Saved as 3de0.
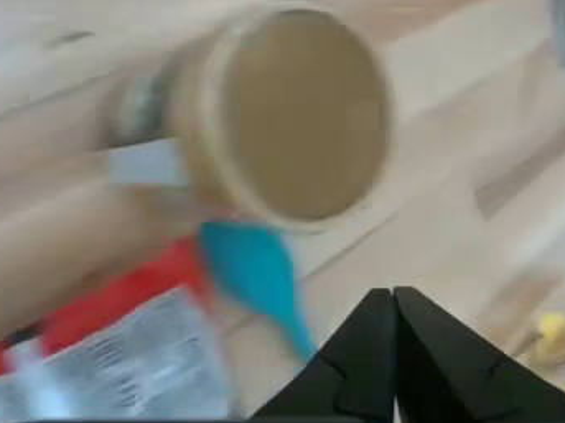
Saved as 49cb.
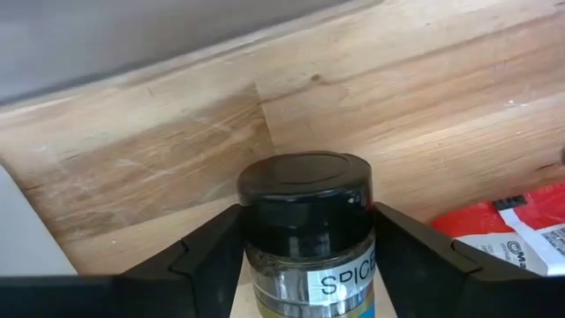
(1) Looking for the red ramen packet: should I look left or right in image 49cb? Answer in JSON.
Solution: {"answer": "right"}
